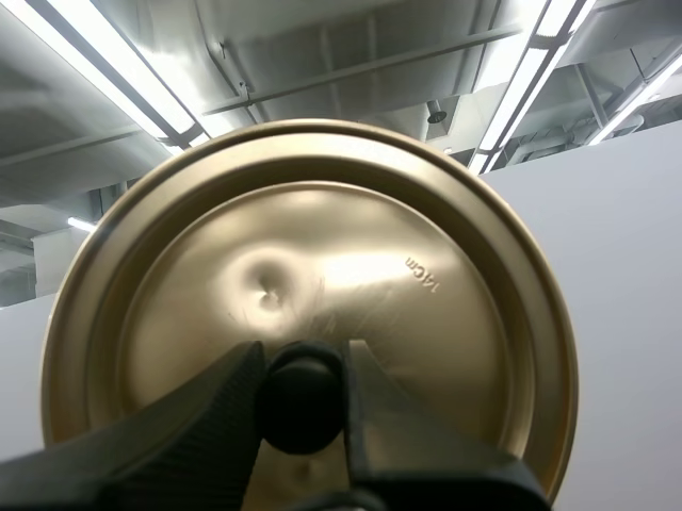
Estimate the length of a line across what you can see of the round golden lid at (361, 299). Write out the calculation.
True size ≈ 17.3 cm
Edges: (72, 269), (568, 322)
Size in the image = √((568 - 72)² + (322 - 269)²) = 499 px
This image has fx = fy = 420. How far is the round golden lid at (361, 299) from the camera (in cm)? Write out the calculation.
Distance from the camera = focal length × true size / size in the image = 420 × 17.3 / 499 = 14.6 cm
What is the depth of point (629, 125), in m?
4.032
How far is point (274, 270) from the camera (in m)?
0.152
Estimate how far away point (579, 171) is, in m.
0.451
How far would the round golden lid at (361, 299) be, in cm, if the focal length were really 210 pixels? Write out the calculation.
Distance from the camera = focal length × true size / size in the image = 210 × 17.3 / 499 = 7.3 cm
